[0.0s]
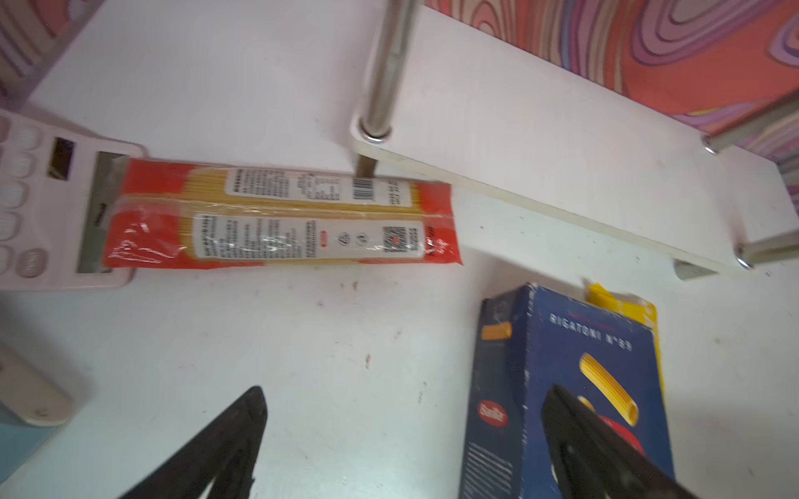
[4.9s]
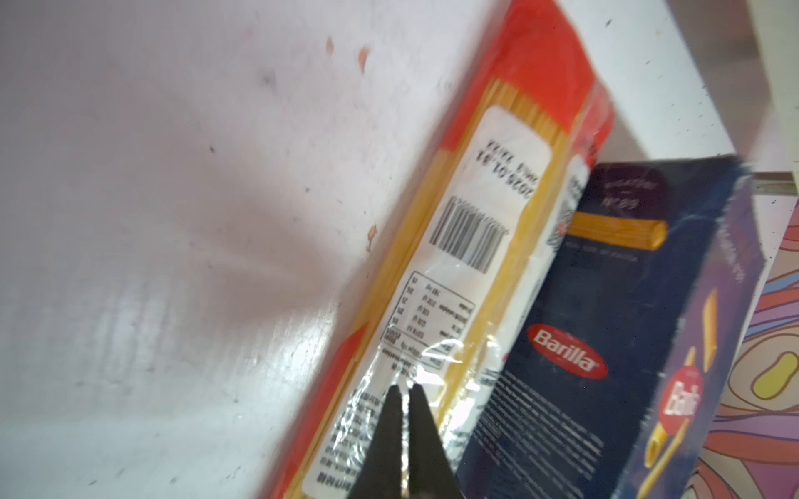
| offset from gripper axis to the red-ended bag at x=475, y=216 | 3.1 cm right; 4.7 cm up |
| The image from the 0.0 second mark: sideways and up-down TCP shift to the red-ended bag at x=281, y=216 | 9.9 cm left; 0.2 cm up |
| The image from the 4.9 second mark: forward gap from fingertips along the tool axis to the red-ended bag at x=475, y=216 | 4.4 cm |
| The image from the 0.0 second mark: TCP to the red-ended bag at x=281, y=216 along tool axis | 16.1 cm |
